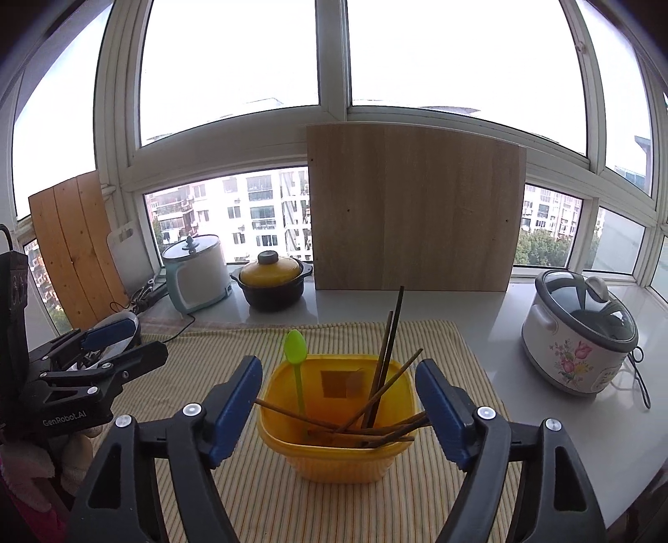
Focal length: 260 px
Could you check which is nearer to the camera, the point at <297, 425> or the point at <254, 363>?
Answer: point at <254, 363>
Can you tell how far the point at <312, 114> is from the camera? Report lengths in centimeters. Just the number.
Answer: 49.4
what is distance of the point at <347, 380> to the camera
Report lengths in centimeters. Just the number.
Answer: 28.4
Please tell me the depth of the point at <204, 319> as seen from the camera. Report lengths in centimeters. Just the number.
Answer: 56.5
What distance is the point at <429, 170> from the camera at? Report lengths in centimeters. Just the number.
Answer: 51.2
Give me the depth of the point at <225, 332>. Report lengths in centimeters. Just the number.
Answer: 51.4
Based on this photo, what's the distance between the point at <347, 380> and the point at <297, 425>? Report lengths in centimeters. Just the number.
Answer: 9.2
